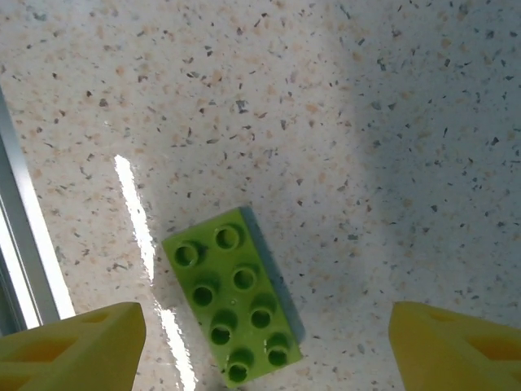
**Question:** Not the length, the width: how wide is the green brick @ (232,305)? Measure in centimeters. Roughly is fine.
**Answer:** approx. 3 cm

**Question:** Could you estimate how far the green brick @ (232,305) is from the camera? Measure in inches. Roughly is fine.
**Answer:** approx. 5 in

